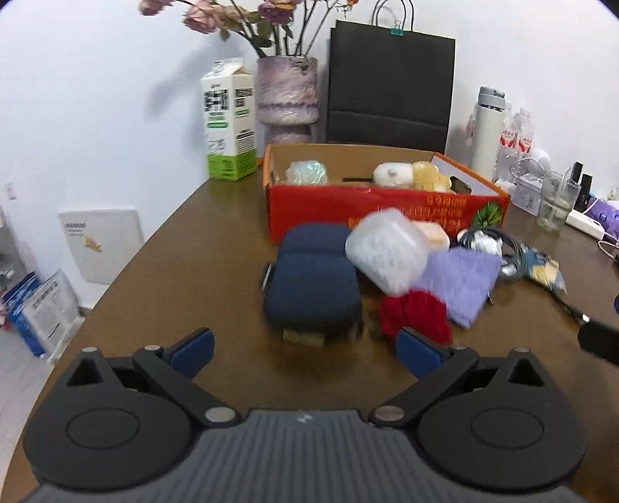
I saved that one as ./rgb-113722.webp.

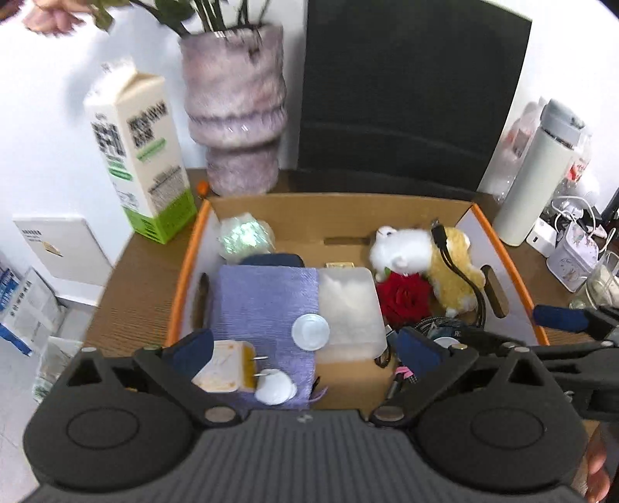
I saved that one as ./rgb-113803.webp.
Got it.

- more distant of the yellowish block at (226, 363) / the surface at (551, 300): The surface at (551, 300).
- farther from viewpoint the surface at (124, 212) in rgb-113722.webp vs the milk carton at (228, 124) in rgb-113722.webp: The surface at (124, 212) in rgb-113722.webp.
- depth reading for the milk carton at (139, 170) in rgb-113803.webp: 25.6 cm.
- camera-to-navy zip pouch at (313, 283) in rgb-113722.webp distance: 20.4 cm.
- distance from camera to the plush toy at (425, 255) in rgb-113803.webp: 29.0 cm.
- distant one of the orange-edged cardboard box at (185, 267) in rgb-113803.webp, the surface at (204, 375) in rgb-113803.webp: The orange-edged cardboard box at (185, 267) in rgb-113803.webp.
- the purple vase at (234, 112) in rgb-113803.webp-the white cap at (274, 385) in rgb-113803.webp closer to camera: The white cap.
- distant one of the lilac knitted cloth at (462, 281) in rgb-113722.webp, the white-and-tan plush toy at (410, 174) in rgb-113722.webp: The white-and-tan plush toy.
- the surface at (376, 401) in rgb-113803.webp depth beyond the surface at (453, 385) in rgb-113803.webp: 16.0 cm.
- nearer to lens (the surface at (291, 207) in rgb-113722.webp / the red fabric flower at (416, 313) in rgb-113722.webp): The red fabric flower at (416, 313) in rgb-113722.webp.
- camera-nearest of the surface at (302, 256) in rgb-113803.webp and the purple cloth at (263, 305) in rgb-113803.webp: The purple cloth at (263, 305) in rgb-113803.webp.
